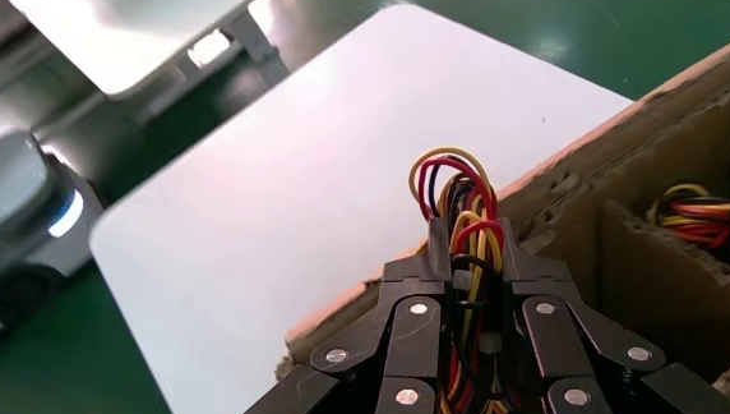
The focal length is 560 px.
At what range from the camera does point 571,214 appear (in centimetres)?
24.9

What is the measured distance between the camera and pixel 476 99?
716 mm

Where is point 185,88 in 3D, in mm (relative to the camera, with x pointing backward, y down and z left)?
(-2236, -447, 673)

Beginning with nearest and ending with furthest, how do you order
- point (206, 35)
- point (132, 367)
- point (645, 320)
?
point (645, 320) → point (206, 35) → point (132, 367)

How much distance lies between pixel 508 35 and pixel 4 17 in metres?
1.64

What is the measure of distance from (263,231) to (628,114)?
1.678ft

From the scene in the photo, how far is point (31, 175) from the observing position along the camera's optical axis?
1614mm

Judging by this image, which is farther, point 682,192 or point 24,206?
point 24,206

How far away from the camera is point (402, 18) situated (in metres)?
0.89

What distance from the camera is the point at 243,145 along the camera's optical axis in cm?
81.1

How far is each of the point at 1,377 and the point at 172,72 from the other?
1.25 m

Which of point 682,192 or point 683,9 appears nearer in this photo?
point 682,192

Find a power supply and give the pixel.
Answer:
(458, 208)

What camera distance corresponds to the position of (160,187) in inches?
32.09

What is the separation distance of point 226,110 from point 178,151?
0.23 meters

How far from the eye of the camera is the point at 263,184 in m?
0.75

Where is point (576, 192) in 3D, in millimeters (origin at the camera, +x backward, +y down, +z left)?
(-245, -7, -96)

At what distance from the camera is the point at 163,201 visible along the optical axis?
793mm
